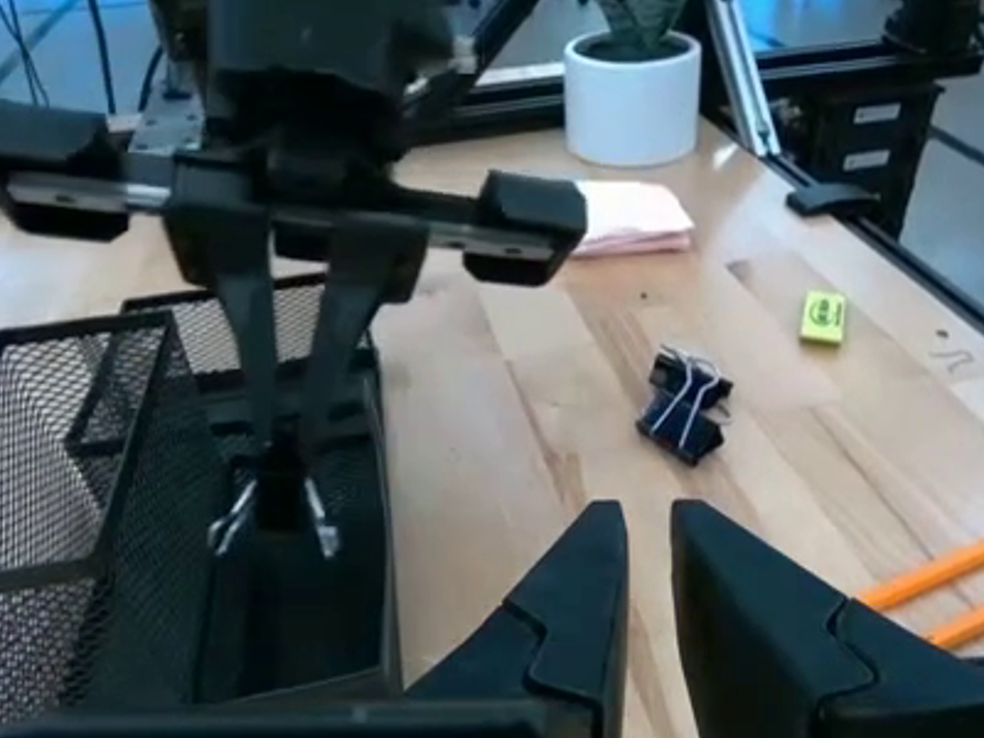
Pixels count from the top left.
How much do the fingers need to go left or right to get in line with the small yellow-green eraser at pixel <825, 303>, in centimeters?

12 centimeters to the right.

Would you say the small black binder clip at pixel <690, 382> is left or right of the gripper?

Right.

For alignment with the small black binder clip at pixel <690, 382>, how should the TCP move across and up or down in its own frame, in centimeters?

4 centimeters to the right; 6 centimeters down.

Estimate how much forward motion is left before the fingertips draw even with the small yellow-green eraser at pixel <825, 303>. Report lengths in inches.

Approximately 12 inches.

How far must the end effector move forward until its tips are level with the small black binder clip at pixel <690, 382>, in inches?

Approximately 9 inches.

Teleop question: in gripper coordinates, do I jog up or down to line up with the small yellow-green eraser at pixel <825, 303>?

Down.

